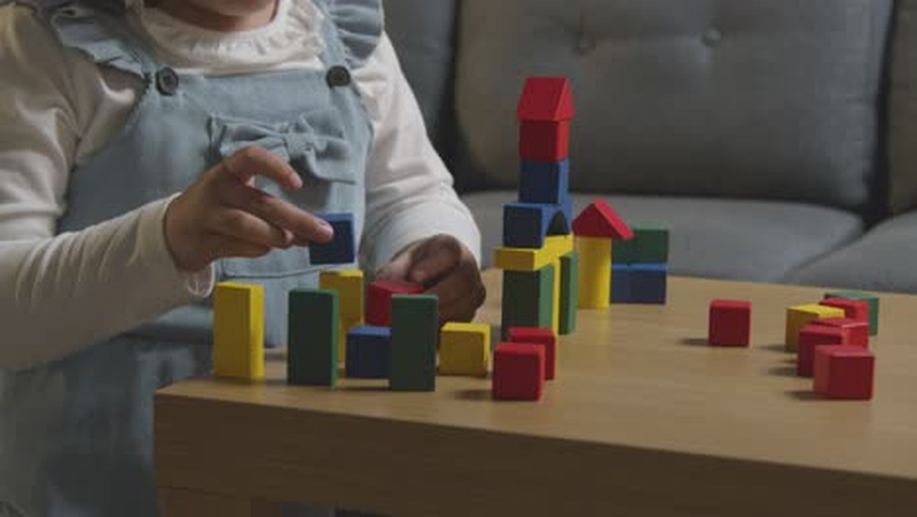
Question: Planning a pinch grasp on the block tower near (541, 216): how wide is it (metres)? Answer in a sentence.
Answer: Width-wise, the block tower near (541, 216) comes in at 0.04 metres.

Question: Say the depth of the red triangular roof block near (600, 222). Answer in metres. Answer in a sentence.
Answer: The scene depth at the red triangular roof block near (600, 222) is 1.80 metres.

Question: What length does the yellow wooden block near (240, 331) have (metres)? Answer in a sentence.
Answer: The longest measurement of the yellow wooden block near (240, 331) is around 0.06 metres.

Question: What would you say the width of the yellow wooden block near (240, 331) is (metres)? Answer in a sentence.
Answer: Side to side, the width of the yellow wooden block near (240, 331) is about 0.03 metres.

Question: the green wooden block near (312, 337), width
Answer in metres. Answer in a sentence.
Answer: A grasp on the green wooden block near (312, 337) requires a jaw opening of about 0.03 metres.

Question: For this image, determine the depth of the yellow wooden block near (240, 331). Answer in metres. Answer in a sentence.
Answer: The range from the camera to the yellow wooden block near (240, 331) is 1.56 metres.

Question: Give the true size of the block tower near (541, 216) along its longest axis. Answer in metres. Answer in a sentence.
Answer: The longest visible dimension of the block tower near (541, 216) is 0.17 metres.

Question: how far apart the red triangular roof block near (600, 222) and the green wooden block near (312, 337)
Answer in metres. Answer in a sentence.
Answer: A string stretched from the red triangular roof block near (600, 222) to the green wooden block near (312, 337) would measure 0.34 metres.

